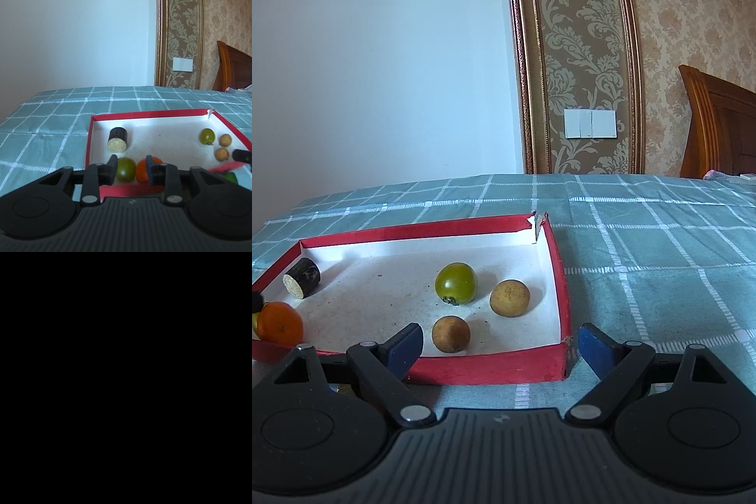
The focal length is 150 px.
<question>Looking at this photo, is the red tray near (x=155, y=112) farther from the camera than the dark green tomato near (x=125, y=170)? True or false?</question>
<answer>True.</answer>
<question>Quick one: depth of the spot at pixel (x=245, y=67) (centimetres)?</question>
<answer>100.6cm.</answer>
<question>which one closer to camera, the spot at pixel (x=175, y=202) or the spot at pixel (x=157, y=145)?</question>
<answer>The spot at pixel (x=175, y=202).</answer>
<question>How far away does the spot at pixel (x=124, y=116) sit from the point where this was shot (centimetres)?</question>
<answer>32.4cm.</answer>
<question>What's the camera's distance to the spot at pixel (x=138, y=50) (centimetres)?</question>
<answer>80.4cm.</answer>
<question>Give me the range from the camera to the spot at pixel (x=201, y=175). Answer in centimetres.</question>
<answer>7.9cm.</answer>
